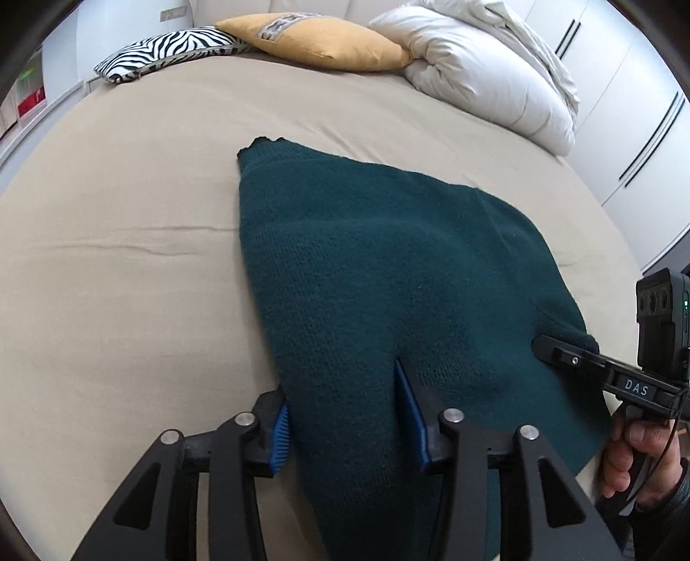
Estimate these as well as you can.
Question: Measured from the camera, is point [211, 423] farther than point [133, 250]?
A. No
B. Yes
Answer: A

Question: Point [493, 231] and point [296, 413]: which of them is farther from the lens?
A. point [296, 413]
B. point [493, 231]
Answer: B

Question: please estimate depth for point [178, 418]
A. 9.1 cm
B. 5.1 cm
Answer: A

